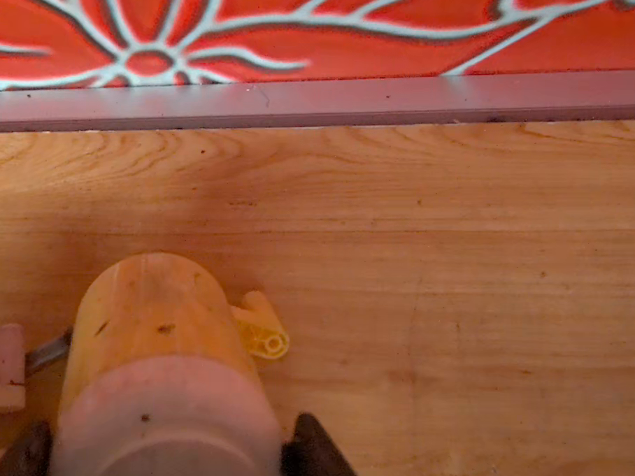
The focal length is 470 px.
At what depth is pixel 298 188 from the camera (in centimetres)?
22.1

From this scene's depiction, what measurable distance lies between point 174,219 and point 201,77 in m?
0.091

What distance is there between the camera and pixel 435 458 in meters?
0.190

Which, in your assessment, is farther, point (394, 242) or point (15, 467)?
point (394, 242)

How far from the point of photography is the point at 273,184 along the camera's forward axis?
0.721ft

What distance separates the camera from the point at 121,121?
23.0 centimetres

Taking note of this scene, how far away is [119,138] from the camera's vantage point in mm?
214

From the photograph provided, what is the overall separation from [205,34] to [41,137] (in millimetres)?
98

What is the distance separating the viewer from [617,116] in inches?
11.11

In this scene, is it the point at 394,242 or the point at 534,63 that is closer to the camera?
the point at 394,242

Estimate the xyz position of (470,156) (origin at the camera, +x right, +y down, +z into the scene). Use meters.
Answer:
(0.066, -0.036, 0.244)

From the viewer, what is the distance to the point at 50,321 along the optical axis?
0.573 feet

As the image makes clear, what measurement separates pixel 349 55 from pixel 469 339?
5.44 inches

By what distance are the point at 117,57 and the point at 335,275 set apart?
0.500ft

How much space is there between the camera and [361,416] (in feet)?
0.622

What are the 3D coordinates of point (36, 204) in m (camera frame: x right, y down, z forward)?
(-0.129, -0.013, 0.193)

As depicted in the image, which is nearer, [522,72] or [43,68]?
[43,68]
